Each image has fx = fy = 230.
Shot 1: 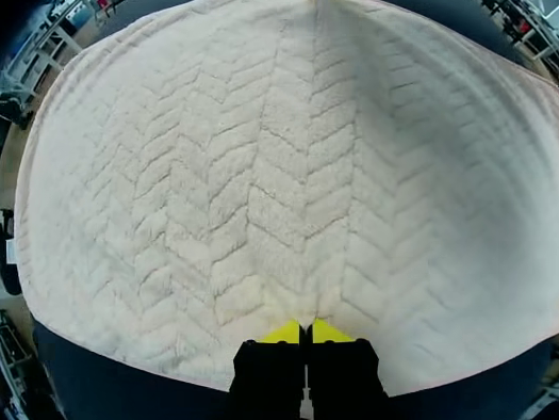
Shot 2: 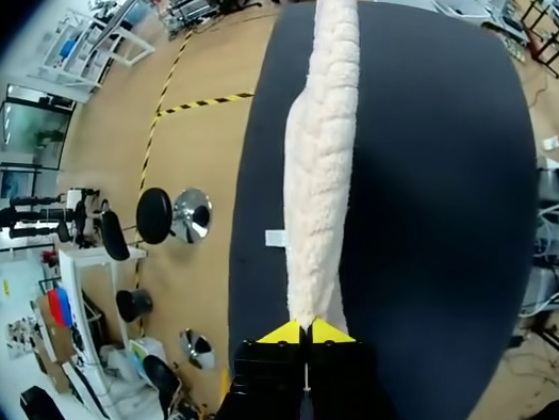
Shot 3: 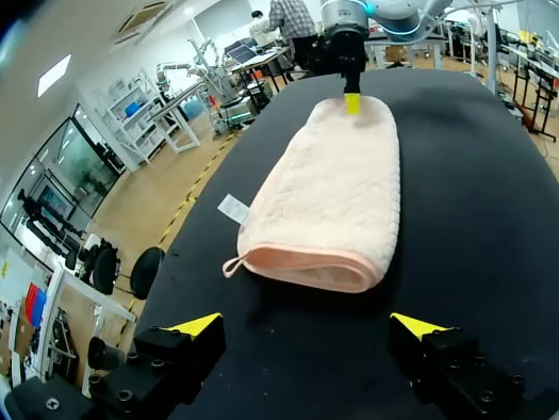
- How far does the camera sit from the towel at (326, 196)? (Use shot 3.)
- It's roughly 27cm from the lens.
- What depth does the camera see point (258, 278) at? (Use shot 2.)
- Maybe 45cm.
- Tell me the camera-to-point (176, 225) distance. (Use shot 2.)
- I'd say 148cm.
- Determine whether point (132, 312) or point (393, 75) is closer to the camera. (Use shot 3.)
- Point (393, 75) is closest.
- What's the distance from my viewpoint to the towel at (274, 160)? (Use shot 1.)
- Looks like 12cm.
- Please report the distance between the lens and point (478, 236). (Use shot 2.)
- 31cm or so.
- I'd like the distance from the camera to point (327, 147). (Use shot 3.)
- Close to 33cm.
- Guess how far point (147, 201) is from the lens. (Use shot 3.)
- About 249cm.
